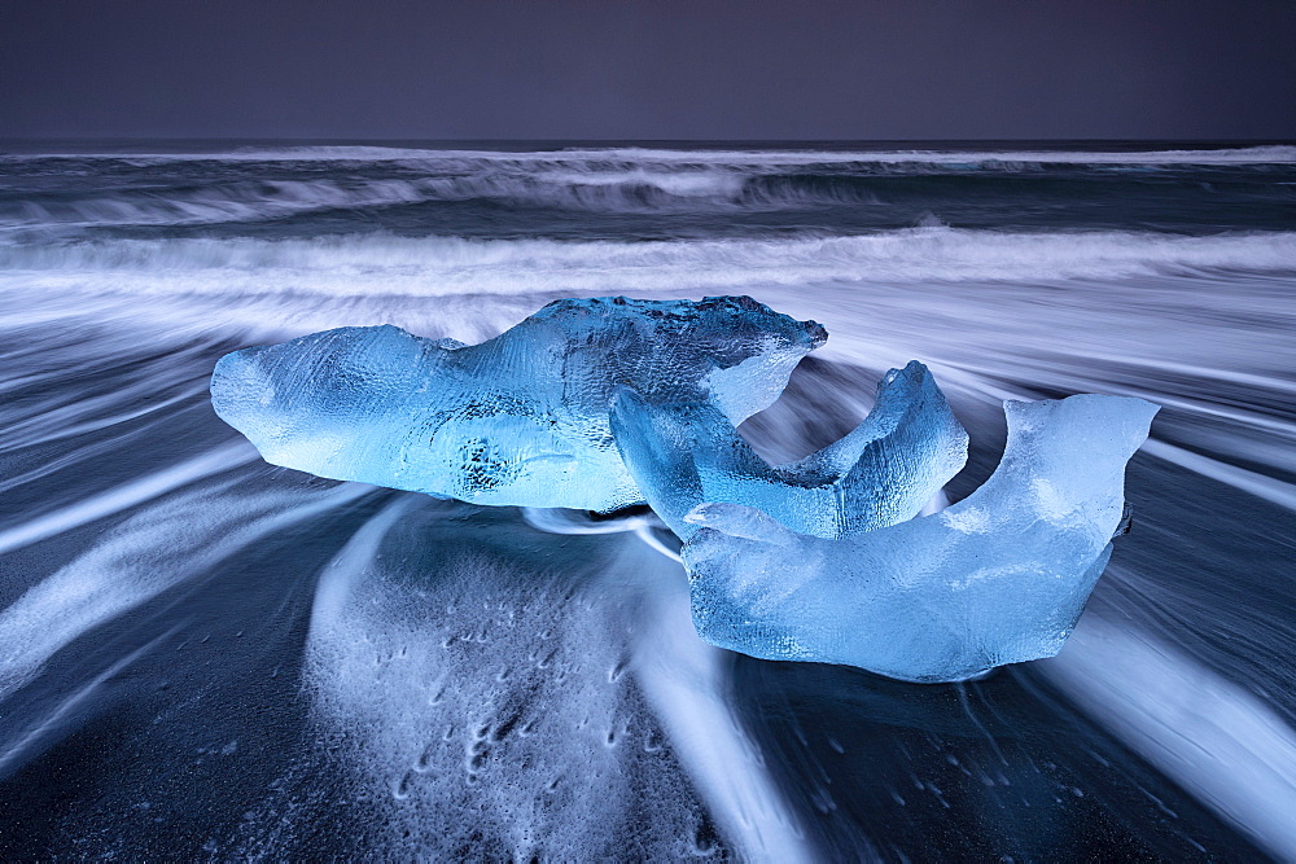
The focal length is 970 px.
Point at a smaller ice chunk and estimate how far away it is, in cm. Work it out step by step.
Position in the image: (507, 395)
Edges: (227, 421), (823, 338)
Size in pixels = sqrt((823 - 227)^2 + (421 - 338)^2) = 602 px
True size ≈ 112.0 cm
Distance = focal length * true size / size in pixels = 970 * 112.0 / 602 = 180.5 cm
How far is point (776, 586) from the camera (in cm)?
132.9
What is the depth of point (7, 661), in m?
1.47
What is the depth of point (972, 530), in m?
1.41
